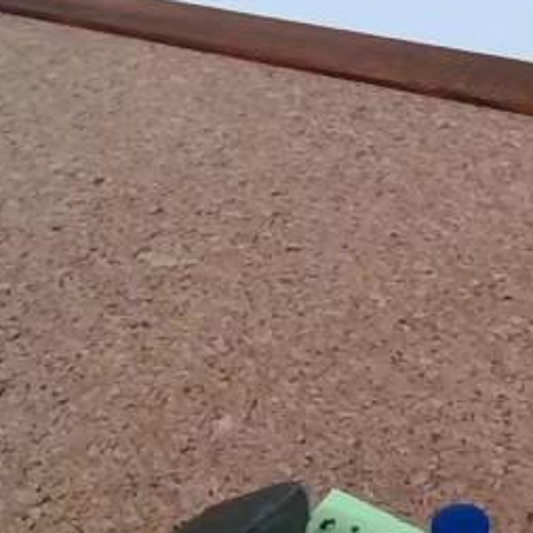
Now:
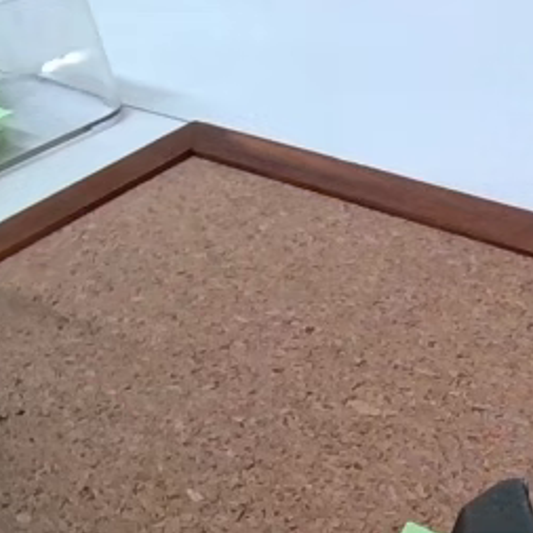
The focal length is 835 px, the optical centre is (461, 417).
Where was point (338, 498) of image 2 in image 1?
[119, 362]
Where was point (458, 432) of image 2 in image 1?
[268, 276]
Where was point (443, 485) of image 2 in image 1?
[247, 336]
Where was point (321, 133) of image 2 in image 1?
out of view
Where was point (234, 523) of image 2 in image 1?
out of view
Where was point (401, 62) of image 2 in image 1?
out of view
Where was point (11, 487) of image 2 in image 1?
out of view
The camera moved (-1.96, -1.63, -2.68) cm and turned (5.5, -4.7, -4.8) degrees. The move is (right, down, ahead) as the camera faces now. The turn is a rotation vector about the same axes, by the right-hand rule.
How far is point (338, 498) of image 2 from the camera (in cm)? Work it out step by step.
In image 1: (119, 362)
Lens distortion: small
With the camera's turn undone = (119, 362) rotated by (-5.5, 4.7, 4.8) degrees = (200, 418)
Shift in x = 200 - 338 = -138 px
Pixels from centre = 200 - 461 = -261 px
Depth = (focal length · move right - pixels from centre · move ahead) / shift = (835 · (-1.96) - (-261) · (-2.68)) / (-138) = (-1636.6 - 699.48) / (-138) = -2336.08 / (-138) = 16.9 cm
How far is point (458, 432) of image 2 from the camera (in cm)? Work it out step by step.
In image 1: (268, 276)
Lens distortion: small
With the camera's turn undone = (268, 276) rotated by (-5.5, 4.7, 4.8) degrees = (350, 346)
Shift in x = 350 - 458 = -108 px
Pixels from centre = 350 - 461 = -111 px
Depth = (focal length · move right - pixels from centre · move ahead) / shift = (835 · (-1.96) - (-111) · (-2.68)) / (-108) = (-1636.6 - 297.48) / (-108) = -1934.08 / (-108) = 17.9 cm
